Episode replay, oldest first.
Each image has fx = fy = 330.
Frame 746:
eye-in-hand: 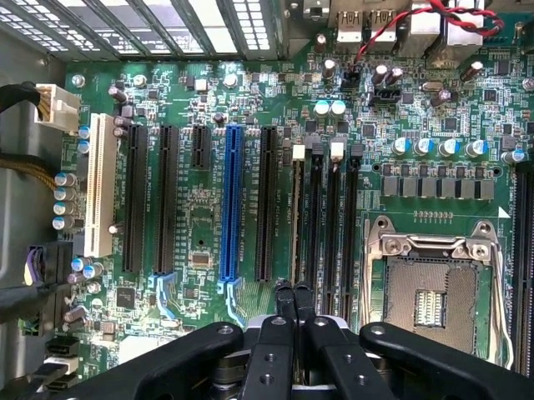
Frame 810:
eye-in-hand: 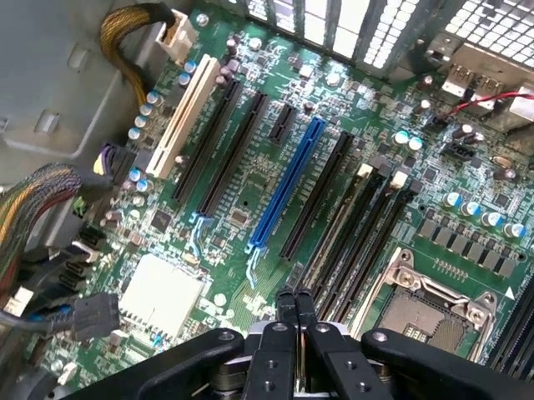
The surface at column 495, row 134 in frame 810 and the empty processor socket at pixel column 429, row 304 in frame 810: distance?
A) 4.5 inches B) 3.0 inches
A)

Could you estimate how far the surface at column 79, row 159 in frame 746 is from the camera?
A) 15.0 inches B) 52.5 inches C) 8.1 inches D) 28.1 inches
C)

